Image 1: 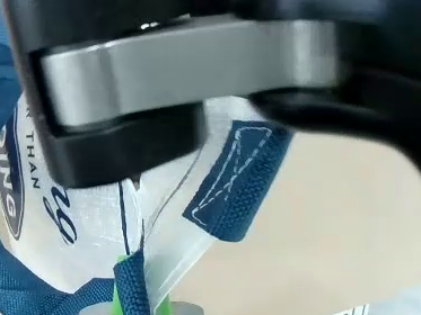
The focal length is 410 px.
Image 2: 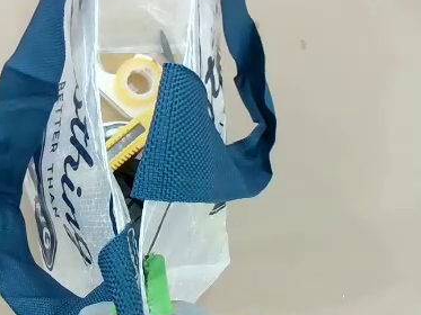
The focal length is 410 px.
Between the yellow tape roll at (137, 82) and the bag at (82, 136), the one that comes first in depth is the bag.
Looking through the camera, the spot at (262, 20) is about 0.464 m away.
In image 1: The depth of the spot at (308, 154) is 0.478 m.
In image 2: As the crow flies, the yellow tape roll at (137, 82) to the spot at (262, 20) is 0.167 m.
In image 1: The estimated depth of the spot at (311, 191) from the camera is 0.488 m.
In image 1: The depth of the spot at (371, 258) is 0.559 m.
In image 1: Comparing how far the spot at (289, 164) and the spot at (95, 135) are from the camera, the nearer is the spot at (95, 135).
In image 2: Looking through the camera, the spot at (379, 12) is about 0.520 m away.
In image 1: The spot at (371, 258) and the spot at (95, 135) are 0.582 m apart.
